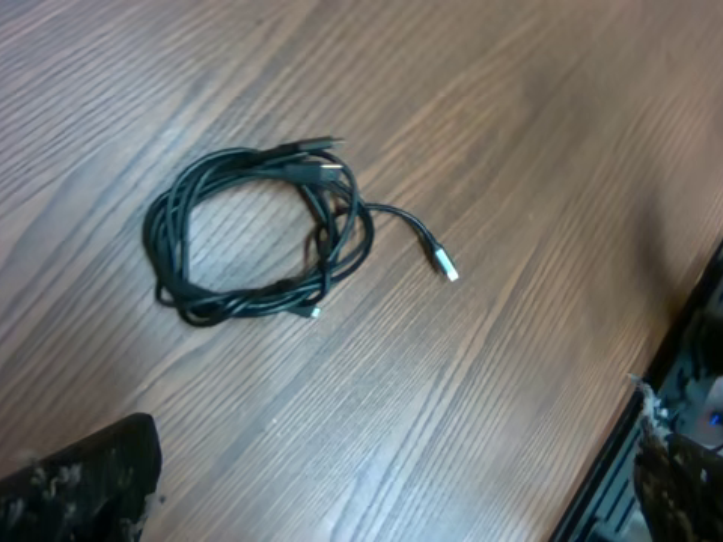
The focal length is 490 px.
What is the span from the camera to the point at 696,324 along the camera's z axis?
50.8cm

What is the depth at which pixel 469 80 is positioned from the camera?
1.400 ft

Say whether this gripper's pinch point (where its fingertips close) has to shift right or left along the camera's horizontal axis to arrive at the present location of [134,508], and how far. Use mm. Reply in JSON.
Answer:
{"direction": "left", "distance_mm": 48}

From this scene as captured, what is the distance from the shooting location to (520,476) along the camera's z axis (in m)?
0.437

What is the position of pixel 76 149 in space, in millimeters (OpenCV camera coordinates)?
(-173, -74, 312)

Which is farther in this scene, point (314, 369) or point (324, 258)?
point (314, 369)

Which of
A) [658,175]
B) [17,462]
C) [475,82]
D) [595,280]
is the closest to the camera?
[17,462]

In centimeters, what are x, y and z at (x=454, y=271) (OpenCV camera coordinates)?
(7.8, 0.1, 40.4)

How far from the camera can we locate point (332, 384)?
370 millimetres

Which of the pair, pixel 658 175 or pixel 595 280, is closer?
pixel 595 280

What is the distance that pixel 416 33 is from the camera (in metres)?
0.407

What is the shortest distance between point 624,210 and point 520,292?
6.67 inches

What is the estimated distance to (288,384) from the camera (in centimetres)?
35.8

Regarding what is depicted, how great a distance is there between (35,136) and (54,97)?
2.7 cm

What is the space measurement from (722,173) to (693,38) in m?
0.169

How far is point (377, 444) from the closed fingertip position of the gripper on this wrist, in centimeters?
30.5

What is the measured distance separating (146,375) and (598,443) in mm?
422

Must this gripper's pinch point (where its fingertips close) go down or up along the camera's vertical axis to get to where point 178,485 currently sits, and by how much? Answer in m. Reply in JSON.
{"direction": "down", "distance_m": 0.106}

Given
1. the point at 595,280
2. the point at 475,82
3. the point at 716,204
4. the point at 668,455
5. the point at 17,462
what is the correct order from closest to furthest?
the point at 668,455, the point at 17,462, the point at 475,82, the point at 595,280, the point at 716,204

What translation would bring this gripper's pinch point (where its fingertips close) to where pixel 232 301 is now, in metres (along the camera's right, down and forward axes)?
(-0.088, -0.014, 0.223)

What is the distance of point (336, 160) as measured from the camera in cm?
36.6

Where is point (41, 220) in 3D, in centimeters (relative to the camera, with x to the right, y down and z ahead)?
(-18.8, -3.0, 30.4)

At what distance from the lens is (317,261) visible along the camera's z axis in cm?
36.7

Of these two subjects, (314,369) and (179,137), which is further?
(314,369)

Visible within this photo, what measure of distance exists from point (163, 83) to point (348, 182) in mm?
140

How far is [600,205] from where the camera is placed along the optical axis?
1.595 ft

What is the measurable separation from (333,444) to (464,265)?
18.1 cm
